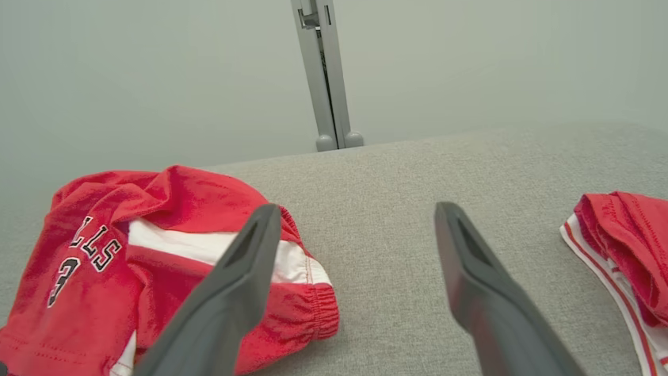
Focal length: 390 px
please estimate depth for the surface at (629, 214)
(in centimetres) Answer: 26.7 centimeters.
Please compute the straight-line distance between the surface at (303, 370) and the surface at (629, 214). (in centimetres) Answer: 24.8 centimeters.
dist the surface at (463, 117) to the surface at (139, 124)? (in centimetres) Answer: 71.6 centimeters.
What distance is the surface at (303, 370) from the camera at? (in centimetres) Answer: 25.5 centimeters.
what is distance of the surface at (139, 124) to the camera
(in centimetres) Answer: 88.3 centimeters.
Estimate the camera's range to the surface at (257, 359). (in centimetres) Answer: 24.2 centimeters.
